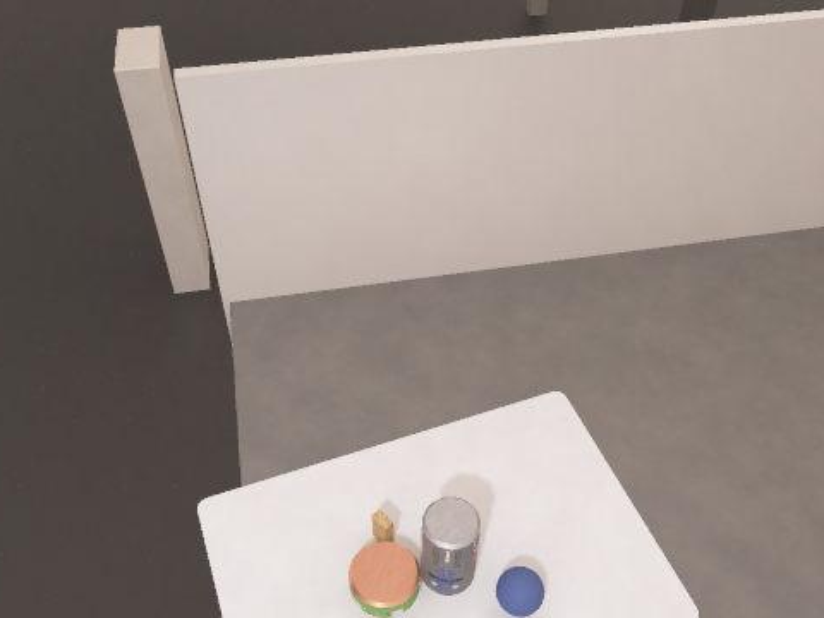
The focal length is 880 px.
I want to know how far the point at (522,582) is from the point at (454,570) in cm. 8.0
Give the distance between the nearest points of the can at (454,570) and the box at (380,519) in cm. 4.3
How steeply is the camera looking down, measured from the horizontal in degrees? 47
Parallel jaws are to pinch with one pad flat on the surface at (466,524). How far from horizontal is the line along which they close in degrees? 89
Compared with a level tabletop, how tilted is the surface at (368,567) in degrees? 0
